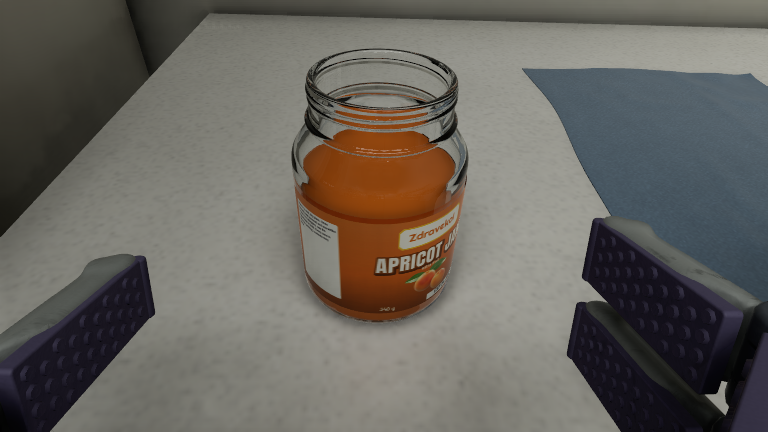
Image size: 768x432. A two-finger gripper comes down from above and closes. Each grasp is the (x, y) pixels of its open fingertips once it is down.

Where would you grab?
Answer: [[299, 122], [487, 191]]

